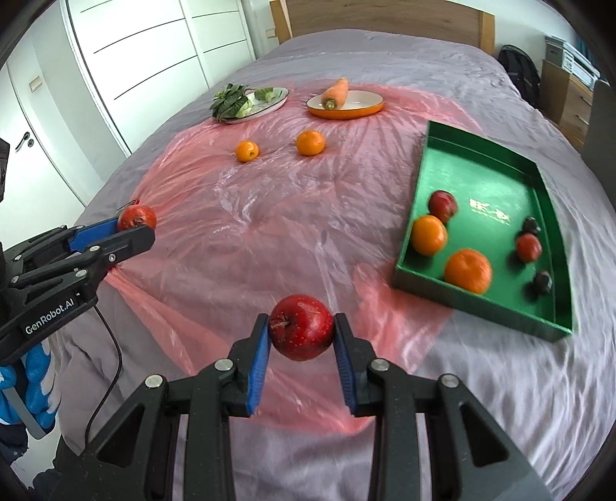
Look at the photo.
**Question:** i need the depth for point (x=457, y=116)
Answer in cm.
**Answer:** 34.0 centimetres from the camera.

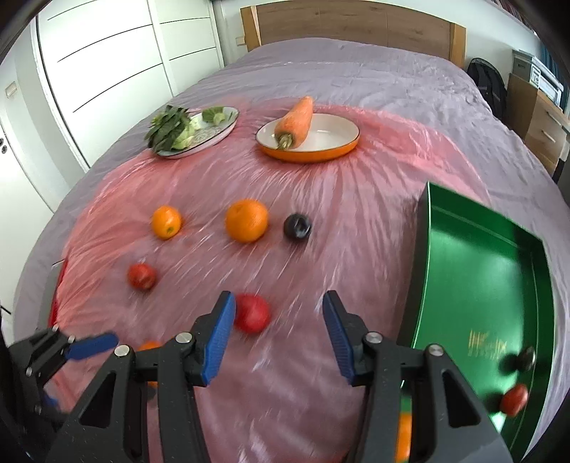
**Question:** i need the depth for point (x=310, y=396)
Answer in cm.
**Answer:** 12.5 centimetres from the camera.

